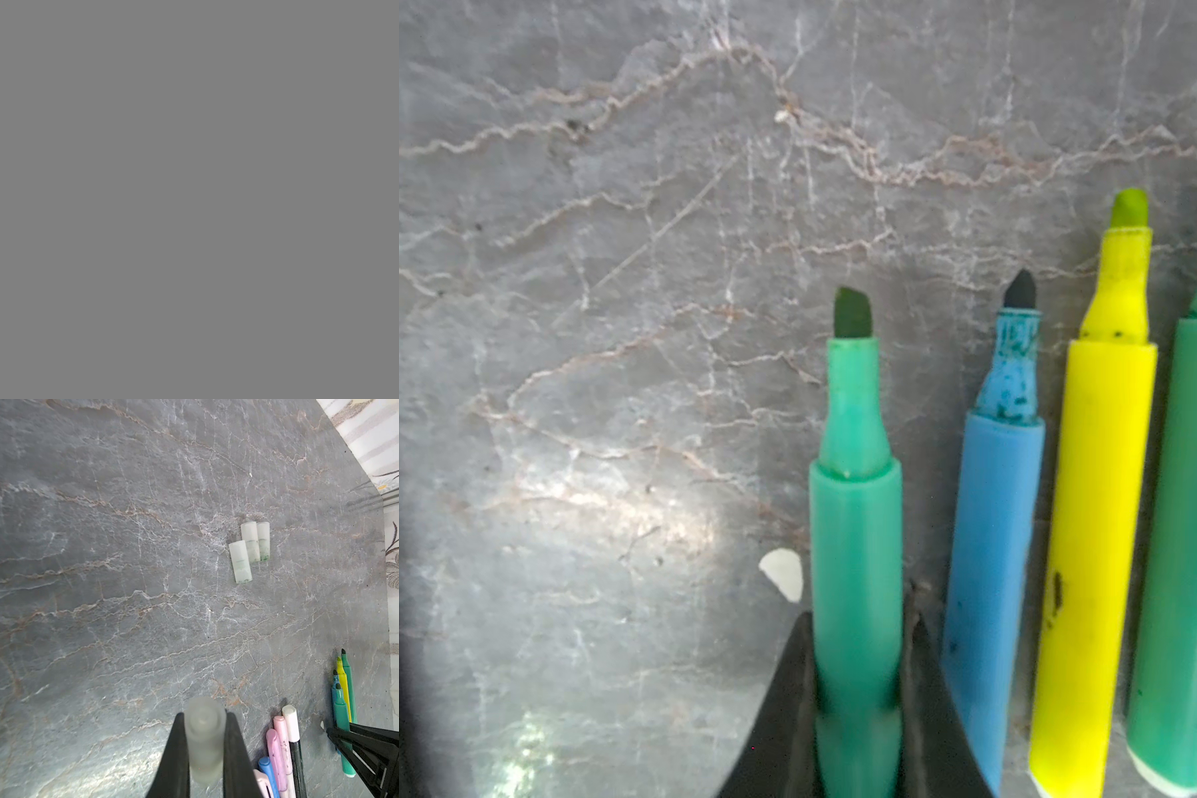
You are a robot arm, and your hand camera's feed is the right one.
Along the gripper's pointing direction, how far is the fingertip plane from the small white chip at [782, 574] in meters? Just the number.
0.009
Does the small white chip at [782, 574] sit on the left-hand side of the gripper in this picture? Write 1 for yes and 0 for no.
1
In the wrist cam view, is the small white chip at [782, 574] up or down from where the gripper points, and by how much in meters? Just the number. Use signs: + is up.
0.008
